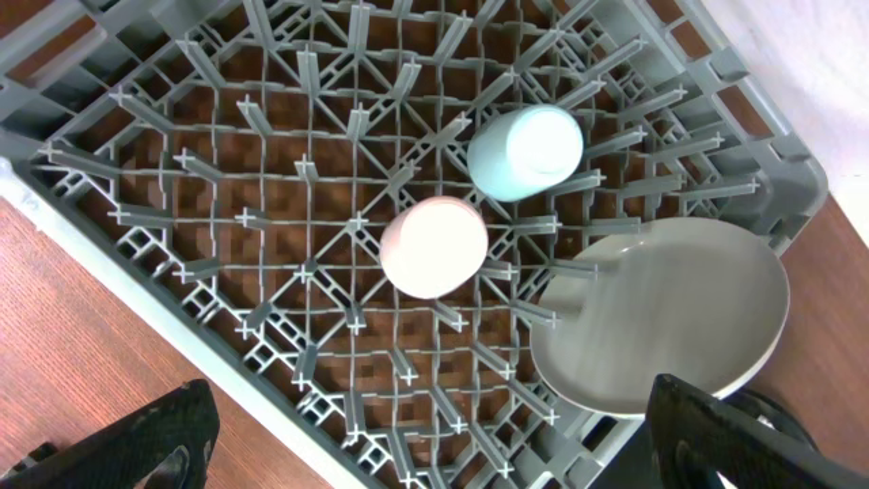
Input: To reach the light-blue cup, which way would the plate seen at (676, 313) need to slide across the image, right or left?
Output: left
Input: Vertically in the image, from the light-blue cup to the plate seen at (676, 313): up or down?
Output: down
